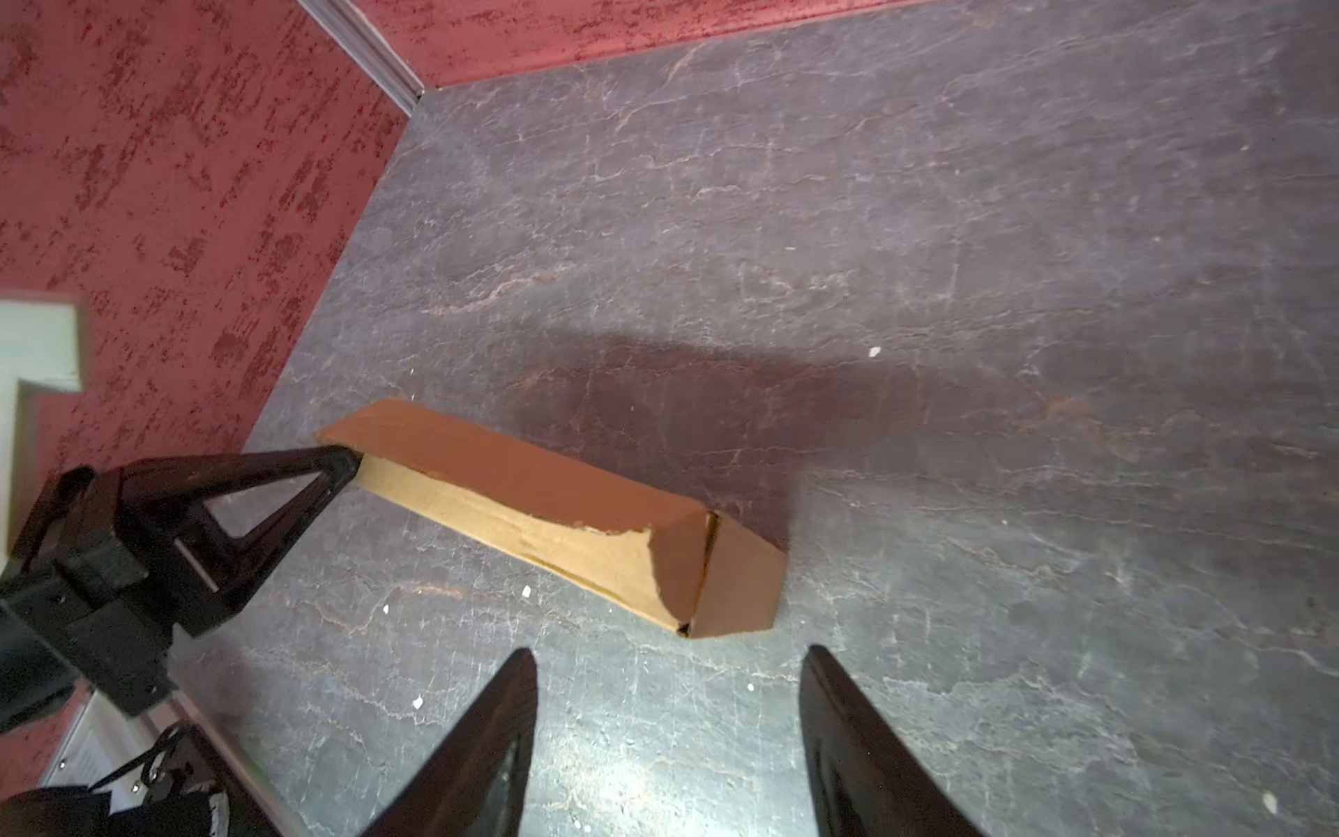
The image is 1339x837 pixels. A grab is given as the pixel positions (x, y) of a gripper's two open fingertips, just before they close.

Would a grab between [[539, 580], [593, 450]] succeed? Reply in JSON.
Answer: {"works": true}

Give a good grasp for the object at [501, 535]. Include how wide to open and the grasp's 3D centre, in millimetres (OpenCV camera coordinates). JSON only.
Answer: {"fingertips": [[490, 566], [543, 424]], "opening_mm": 65, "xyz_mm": [-67, 39, 221]}

